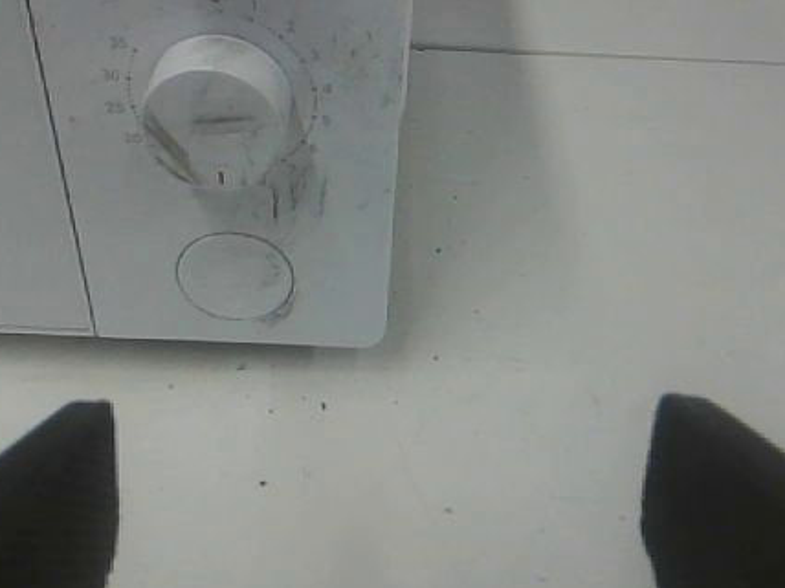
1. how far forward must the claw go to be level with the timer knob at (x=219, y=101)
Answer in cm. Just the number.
12.2
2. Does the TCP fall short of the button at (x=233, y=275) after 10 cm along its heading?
Yes
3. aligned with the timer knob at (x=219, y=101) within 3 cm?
No
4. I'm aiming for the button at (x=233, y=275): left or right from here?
left
